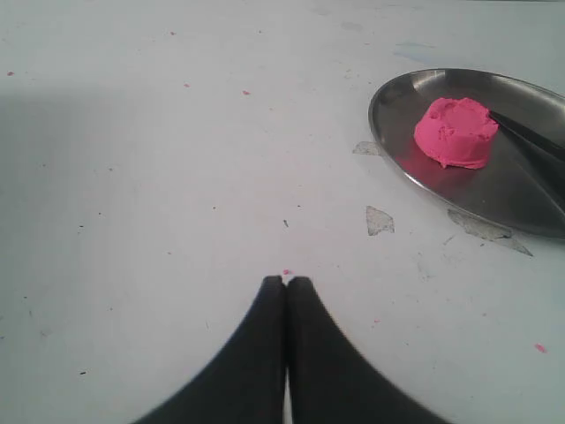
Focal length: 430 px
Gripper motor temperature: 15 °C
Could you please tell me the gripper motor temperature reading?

15 °C

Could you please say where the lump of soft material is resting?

It is on the round metal plate, next to a dark utensil.

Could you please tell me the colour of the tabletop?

White

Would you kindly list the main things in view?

Plate, lump of soft material, dark utensil, table, gripper

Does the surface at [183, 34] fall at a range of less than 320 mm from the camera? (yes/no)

No.

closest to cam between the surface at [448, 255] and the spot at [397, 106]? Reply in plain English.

Pretty sure it's the surface at [448, 255].

